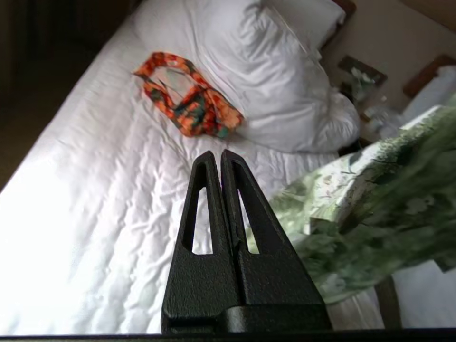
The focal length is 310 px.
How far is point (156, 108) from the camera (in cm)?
114.2
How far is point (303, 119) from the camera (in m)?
1.214
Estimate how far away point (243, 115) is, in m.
1.186
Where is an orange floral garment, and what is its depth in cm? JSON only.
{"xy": [202, 114], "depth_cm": 110.1}
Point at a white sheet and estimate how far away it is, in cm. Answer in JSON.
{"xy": [58, 271], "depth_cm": 66.7}
